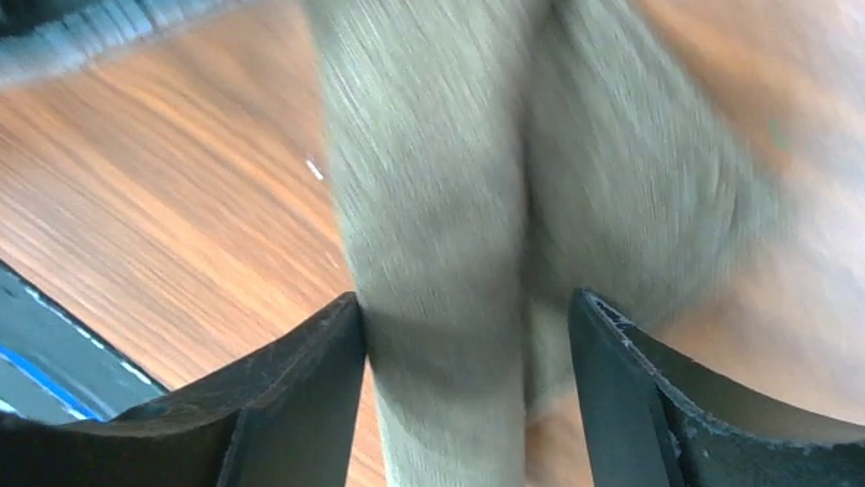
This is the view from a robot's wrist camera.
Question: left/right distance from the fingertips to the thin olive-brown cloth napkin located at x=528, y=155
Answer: 14 millimeters right

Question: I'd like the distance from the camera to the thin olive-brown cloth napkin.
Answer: 134 millimeters

